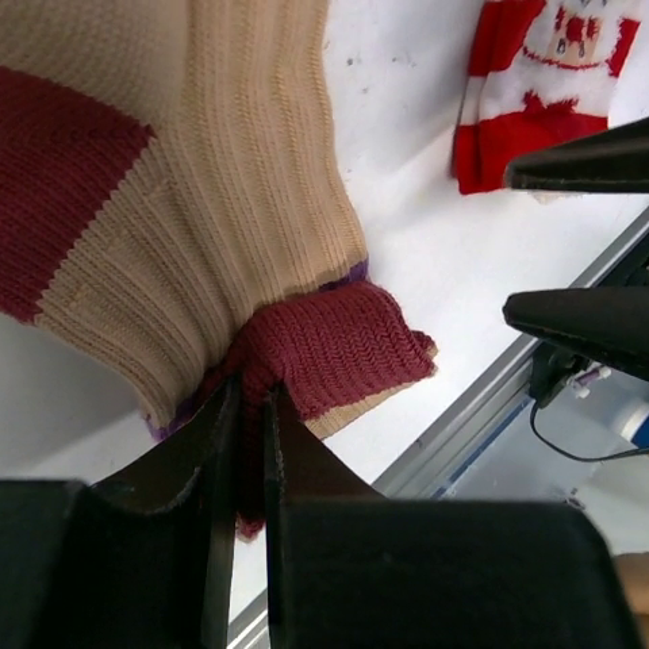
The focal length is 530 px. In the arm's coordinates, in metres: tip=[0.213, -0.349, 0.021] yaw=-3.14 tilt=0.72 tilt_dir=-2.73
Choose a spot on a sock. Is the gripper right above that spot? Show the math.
Sock: at (546, 57)
Spot straight below the gripper: (225, 363)
Offset right in the image: about 0.120 m
Offset up in the image: about 0.075 m
Image right, in the arm's axes = (cos(yaw), sin(yaw)) = (cos(-3.14), sin(-3.14)) = (-1.000, -0.002)
Image up, in the arm's axes = (-sin(yaw), cos(yaw)) = (0.002, -1.000)
Move = offset right * image right + offset up * image up = 0.120 * (-1.000, -0.002) + 0.075 * (0.002, -1.000) = (-0.120, -0.075) m
Target = tip + move = (0.213, -0.349) + (-0.120, -0.075) = (0.093, -0.424) m
Distance to move = sqrt((-0.120)^2 + (-0.075)^2) = 0.142 m
Lined up (within 0.02 m)? 0.142 >= 0.02, so no
